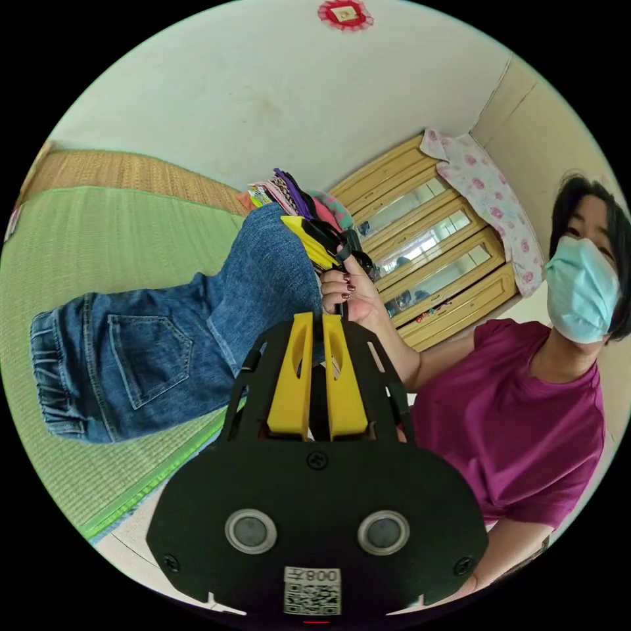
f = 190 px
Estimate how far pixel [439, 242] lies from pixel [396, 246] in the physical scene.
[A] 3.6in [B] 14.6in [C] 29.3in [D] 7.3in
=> [C] 29.3in
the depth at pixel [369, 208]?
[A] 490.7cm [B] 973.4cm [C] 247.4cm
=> [C] 247.4cm
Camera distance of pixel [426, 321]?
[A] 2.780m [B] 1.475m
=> [A] 2.780m
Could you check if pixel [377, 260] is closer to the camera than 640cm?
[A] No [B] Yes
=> [B] Yes
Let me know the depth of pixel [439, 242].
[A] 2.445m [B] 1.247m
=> [A] 2.445m
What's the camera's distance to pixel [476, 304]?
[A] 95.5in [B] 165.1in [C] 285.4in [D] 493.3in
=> [A] 95.5in
